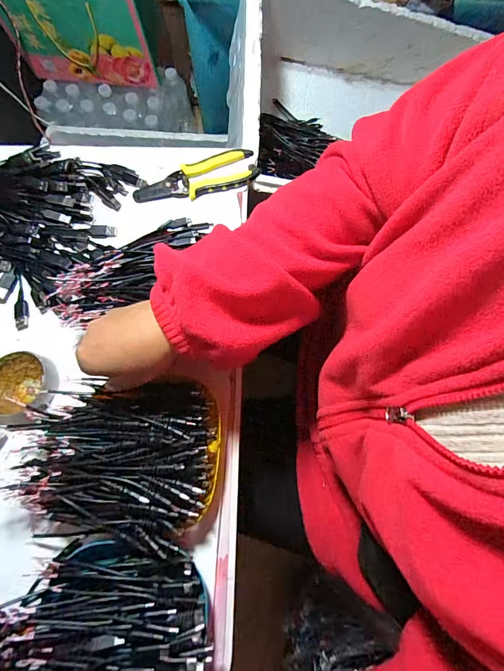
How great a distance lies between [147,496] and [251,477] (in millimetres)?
224

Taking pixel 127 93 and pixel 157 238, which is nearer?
pixel 157 238

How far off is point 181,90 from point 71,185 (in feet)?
2.13

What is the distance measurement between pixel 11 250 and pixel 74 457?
262 millimetres

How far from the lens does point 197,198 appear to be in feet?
1.53

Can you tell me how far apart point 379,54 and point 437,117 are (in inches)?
22.96

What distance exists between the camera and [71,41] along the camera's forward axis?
724 millimetres

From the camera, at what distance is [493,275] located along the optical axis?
0.594ft

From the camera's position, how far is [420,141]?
0.22 m

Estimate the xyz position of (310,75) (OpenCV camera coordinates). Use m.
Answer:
(0.123, -0.558, 0.663)

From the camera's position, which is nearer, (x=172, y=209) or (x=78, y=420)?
(x=78, y=420)

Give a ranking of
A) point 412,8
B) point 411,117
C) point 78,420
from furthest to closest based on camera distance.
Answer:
point 412,8
point 78,420
point 411,117

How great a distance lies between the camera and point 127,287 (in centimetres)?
39.4

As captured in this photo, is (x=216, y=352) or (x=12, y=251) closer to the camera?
(x=216, y=352)

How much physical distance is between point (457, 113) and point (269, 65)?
61.6 cm

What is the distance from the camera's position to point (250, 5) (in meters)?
0.46

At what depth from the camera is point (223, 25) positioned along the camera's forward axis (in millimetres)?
574

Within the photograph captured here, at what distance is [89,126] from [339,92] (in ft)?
2.02

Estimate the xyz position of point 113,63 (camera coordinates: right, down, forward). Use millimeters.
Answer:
(-333, -655, 763)

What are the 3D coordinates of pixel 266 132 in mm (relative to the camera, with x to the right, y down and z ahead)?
(24, -367, 582)

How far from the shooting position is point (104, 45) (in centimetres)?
71.4

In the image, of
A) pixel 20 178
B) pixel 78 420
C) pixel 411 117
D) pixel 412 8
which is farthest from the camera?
pixel 412 8

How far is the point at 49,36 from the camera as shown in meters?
0.71
